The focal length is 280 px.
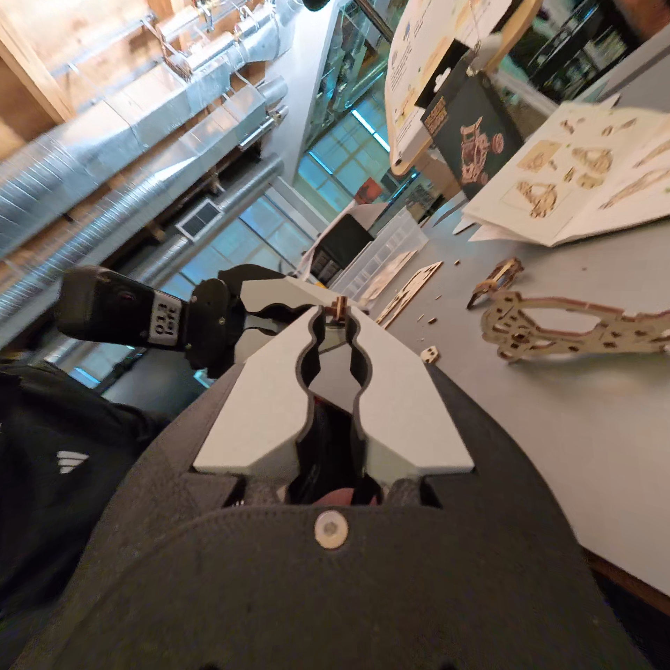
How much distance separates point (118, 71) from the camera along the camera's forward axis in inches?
102.26

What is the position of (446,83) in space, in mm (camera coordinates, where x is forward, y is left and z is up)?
(355, -141, 318)

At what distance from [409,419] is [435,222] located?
0.849 meters

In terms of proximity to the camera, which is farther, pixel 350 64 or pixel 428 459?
pixel 350 64

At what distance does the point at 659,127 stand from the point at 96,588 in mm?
423

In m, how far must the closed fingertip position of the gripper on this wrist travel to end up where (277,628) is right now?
0.127

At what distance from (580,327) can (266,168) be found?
5.577 m

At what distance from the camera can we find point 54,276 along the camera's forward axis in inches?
109.70

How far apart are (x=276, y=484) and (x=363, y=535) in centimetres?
2.9

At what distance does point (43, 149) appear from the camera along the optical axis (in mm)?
2101

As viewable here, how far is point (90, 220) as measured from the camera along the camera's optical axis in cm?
276.8

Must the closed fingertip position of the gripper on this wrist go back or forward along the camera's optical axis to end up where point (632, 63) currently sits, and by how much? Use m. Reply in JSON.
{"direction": "forward", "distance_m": 0.277}

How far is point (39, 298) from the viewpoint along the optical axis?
9.268 feet

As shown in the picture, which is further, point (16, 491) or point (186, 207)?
point (186, 207)

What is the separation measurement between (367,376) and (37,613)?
276 millimetres

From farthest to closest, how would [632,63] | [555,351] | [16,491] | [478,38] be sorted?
[632,63] → [478,38] → [16,491] → [555,351]

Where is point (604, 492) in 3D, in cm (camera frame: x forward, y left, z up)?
(10.4, -9.9, -5.8)

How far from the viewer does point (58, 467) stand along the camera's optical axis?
0.252 metres

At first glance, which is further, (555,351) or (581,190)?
(581,190)

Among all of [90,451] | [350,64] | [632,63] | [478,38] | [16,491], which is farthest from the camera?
[350,64]

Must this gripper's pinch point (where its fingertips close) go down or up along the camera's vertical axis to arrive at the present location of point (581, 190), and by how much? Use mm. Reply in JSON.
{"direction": "up", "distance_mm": 113}

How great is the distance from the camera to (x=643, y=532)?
0.090 metres

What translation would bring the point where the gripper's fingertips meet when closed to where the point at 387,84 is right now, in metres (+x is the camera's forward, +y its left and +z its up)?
(0.422, -0.108, 0.498)

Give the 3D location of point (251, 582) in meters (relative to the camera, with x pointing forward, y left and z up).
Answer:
(0.043, 0.013, -0.038)

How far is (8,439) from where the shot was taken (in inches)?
9.49

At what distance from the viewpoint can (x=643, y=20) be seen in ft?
4.899

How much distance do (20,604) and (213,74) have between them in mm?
3734
